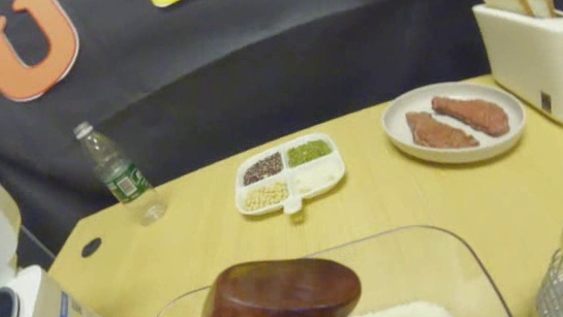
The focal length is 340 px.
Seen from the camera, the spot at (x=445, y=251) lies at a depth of two hundred sixty-four millimetres.
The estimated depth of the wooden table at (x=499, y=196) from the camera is two hundred ninety-one millimetres.
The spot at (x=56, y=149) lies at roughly six hundred eighty-seven millimetres from the camera.
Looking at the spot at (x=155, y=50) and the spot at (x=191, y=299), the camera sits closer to the spot at (x=191, y=299).
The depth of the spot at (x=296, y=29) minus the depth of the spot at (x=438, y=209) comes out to two hundred ninety-two millimetres.
